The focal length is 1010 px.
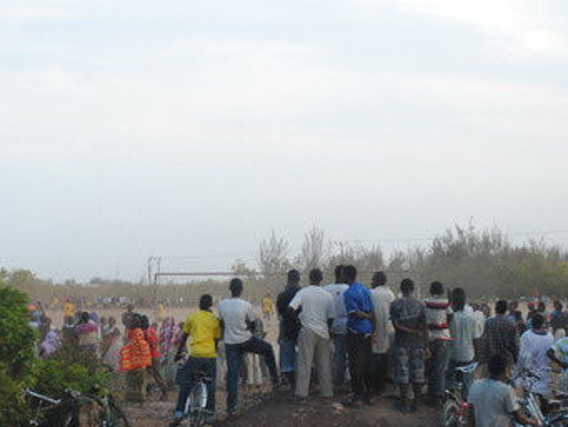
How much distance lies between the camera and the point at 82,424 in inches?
478

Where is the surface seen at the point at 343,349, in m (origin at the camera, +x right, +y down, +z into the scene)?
(0.77, 1.76, 12.97)

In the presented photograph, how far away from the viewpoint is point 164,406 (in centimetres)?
1708

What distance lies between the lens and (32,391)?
39.6 ft

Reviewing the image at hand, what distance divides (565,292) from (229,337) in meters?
44.2

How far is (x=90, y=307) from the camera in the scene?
42547 mm

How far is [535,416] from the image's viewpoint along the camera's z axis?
1192 centimetres

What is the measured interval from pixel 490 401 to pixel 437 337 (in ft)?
11.9

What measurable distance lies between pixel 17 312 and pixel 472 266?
151 feet

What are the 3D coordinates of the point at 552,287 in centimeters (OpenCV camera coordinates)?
(1398, 395, 5393)

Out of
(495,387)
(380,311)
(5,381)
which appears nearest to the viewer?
(495,387)

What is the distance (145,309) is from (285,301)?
88.2 feet

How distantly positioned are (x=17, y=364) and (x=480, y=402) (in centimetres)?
547

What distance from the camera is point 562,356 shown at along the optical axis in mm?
12265

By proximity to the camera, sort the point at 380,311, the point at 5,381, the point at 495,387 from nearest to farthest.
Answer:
the point at 495,387 → the point at 5,381 → the point at 380,311

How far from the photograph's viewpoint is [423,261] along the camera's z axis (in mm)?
58536

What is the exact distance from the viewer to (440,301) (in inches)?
523

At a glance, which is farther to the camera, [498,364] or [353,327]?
[353,327]

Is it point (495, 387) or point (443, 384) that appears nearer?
point (495, 387)

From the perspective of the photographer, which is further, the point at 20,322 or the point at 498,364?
the point at 20,322

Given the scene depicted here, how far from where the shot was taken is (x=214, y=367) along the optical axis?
12456mm

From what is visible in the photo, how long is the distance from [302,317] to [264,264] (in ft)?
104

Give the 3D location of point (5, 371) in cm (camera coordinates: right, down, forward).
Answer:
(-309, 175, 1087)
